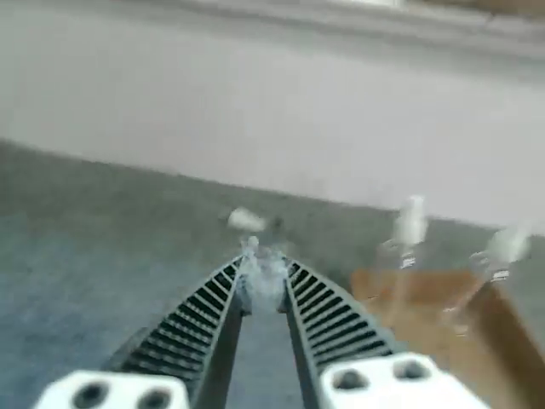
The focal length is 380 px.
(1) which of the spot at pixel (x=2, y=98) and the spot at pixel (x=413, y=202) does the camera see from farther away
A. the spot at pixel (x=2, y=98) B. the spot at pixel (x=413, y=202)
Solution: A
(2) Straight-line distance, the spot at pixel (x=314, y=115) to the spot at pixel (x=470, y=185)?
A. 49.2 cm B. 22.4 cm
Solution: B
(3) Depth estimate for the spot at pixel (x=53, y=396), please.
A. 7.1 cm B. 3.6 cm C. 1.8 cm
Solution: A
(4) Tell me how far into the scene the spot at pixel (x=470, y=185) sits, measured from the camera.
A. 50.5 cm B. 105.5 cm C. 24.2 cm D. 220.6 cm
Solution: A
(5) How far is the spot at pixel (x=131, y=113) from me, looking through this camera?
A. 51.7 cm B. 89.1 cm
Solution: A
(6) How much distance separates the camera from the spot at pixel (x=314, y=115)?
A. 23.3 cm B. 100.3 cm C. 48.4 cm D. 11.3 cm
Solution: C
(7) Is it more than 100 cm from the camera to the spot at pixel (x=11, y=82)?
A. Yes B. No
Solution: B
